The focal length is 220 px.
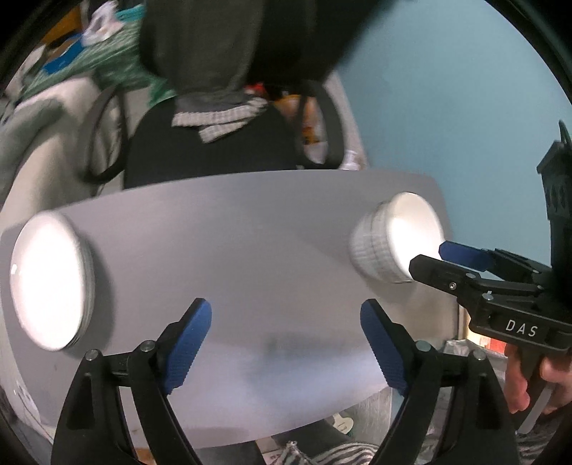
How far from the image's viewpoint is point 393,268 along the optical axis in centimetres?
23.9

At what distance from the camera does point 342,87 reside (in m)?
0.77

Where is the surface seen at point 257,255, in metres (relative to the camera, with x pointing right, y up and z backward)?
(-0.034, -0.016, -0.263)

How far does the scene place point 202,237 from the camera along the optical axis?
0.25 meters

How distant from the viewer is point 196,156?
1.581 feet

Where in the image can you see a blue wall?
[447, 89]

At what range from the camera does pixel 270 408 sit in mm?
230

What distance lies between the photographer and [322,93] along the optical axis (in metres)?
0.43

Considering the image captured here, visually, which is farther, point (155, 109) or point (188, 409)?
point (155, 109)

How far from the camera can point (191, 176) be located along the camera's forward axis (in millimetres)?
471

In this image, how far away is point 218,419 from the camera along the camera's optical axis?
0.21 metres

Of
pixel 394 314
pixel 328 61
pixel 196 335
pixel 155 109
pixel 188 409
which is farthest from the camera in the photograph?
pixel 328 61

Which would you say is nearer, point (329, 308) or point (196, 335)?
point (196, 335)

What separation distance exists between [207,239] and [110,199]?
0.15 metres

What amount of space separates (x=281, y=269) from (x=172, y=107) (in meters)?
0.56

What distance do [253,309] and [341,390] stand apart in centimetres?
18.3

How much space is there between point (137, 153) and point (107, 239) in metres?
0.35

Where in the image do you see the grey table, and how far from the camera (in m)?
(250, 232), 0.265 m

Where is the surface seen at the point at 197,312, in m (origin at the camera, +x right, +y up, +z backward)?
(-0.042, -0.034, -0.096)
